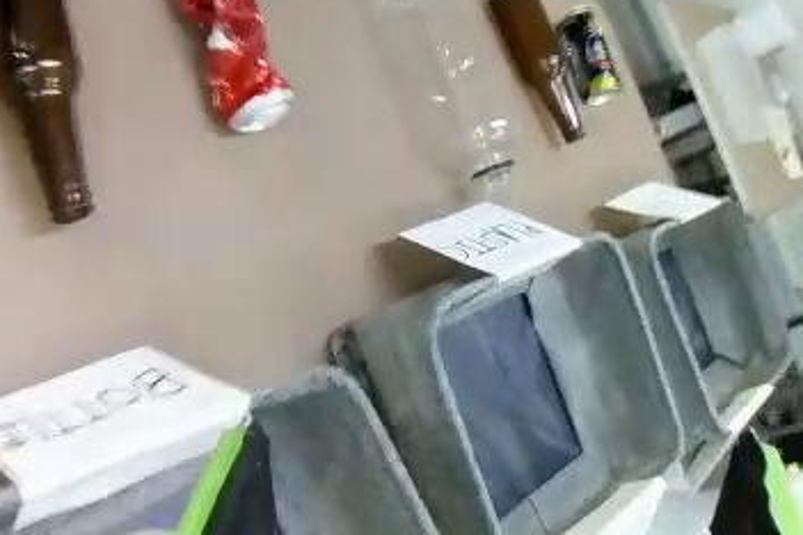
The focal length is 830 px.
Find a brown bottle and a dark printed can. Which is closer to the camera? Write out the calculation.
Brown bottle: at (37, 60), depth ≈ 43.4 cm
Dark printed can: at (586, 49), depth ≈ 98.4 cm
Compare the depths: 43.4 < 98.4
Closer: brown bottle
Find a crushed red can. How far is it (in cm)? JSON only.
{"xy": [250, 94], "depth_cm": 55.8}
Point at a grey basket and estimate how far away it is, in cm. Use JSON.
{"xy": [591, 328], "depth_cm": 76.4}
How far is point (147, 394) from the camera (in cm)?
41.2
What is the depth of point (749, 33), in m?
2.273
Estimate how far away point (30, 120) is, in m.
0.436
